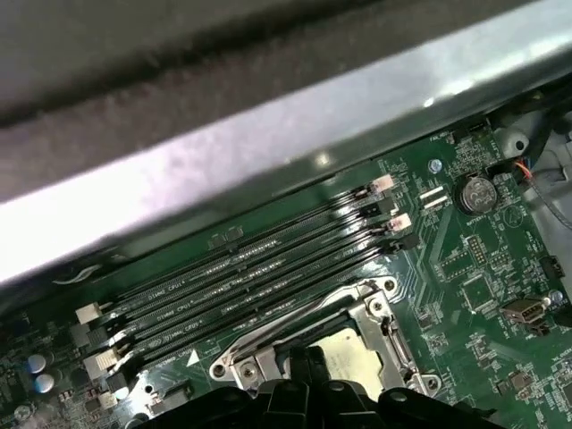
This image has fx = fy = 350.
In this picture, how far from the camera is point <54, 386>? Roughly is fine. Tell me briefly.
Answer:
From the viewpoint of this photo, point <54, 386> is 0.15 m away.
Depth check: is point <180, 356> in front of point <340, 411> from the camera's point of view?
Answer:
No
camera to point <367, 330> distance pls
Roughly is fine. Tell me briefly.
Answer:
Seen from the camera, point <367, 330> lies at a depth of 0.17 m.
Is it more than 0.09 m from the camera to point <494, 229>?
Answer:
Yes
